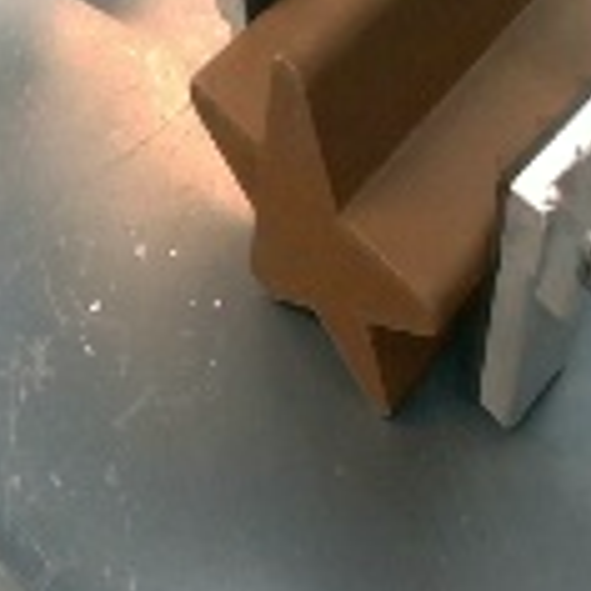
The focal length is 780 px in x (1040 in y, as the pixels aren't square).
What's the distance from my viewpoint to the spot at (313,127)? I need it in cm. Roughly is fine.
12 cm.
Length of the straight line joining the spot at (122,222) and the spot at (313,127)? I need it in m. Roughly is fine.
0.06 m.
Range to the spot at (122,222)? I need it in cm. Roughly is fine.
16 cm.
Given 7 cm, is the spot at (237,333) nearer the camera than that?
No.
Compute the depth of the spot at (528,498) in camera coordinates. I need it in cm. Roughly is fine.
13 cm.
